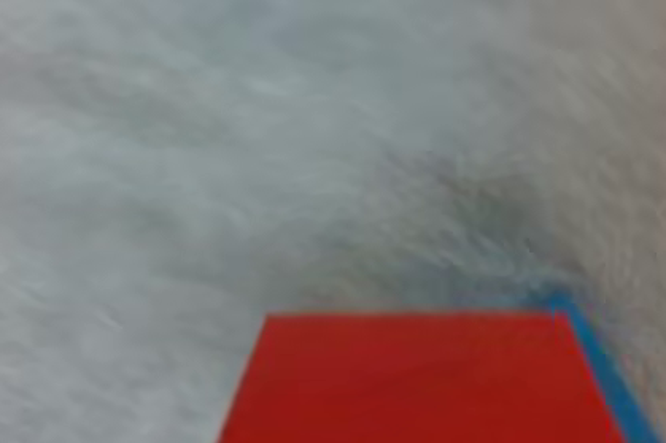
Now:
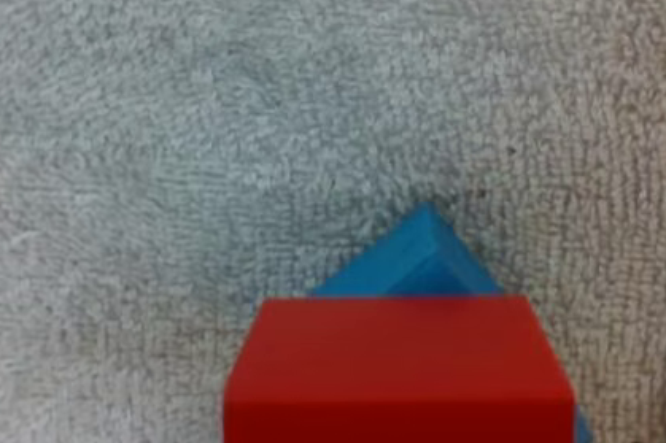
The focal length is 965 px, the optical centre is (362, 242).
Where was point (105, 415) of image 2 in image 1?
hidden
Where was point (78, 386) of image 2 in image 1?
hidden
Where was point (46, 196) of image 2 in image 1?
[267, 247]
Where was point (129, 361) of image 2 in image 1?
hidden
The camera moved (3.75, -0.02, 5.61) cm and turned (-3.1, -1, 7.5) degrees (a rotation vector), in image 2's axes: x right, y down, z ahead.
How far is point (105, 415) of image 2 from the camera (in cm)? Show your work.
In image 1: hidden, so can't triangulate
Estimated depth ~ 18.4 cm
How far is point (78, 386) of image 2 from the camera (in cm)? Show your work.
In image 1: hidden, so can't triangulate
Estimated depth ~ 18.4 cm
